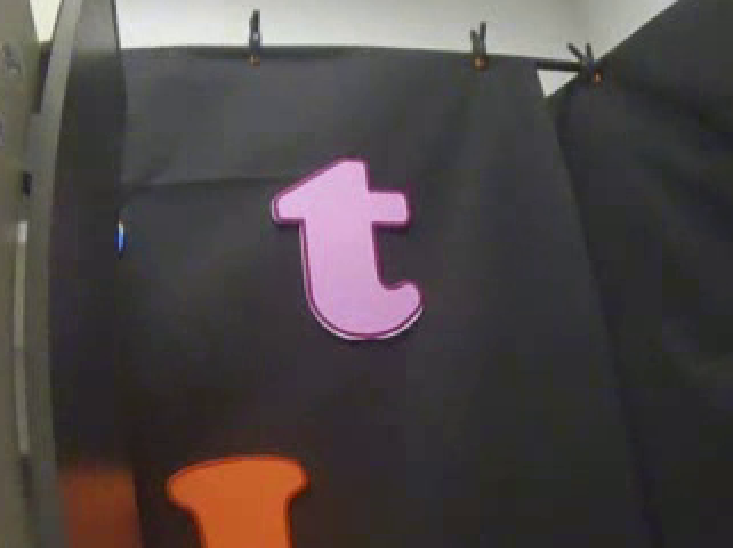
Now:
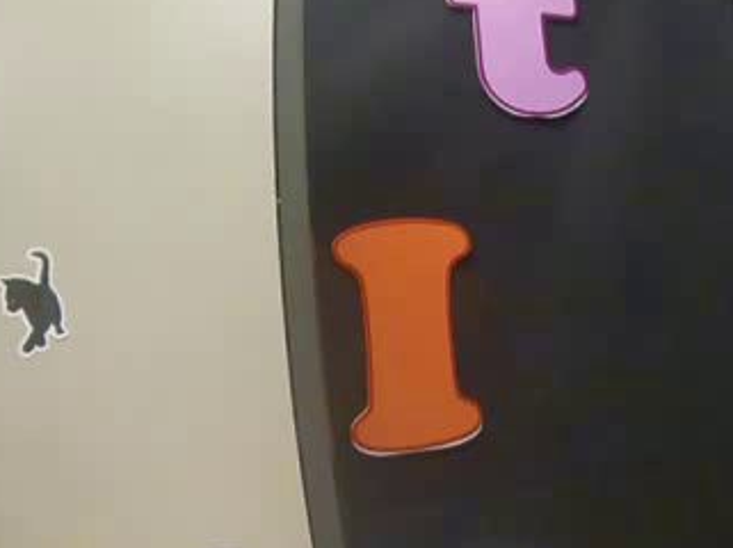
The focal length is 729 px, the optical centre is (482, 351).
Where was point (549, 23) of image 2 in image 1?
[379, 233]
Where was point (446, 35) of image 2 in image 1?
[273, 255]
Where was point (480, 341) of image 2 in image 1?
out of view
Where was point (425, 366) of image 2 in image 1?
out of view
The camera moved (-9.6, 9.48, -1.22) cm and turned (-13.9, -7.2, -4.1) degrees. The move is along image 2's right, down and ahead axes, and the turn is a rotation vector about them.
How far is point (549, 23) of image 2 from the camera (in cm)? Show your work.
Same point in image 1: (379, 233)
Lens distortion: too large to triangulate
Depth by eye ≈ 97.4 cm
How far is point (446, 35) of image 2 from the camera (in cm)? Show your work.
Same point in image 1: (273, 255)
Lens distortion: too large to triangulate
Depth by eye ≈ 93.2 cm
